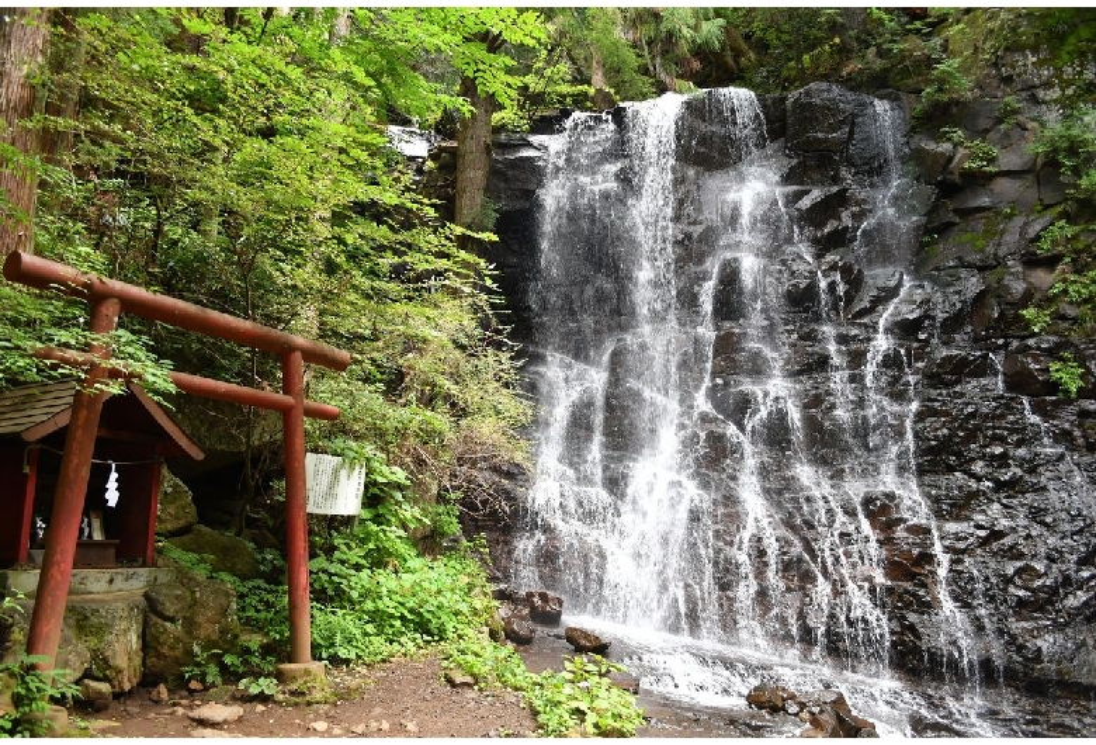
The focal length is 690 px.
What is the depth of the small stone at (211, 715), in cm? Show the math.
Edges: (186, 714), (243, 714)
Real size ≈ 39.7 cm
Size in pixels = 243 - 186 = 57 px
Depth = focal length * real size / size in pixels = 690 * 39.7 / 57 = 480.6 cm
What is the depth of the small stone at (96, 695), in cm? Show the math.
Edges: (80, 693), (113, 693)
Real size ≈ 22.1 cm
Size in pixels = 113 - 80 = 33 px
Depth = focal length * real size / size in pixels = 690 * 22.1 / 33 = 462.1 cm
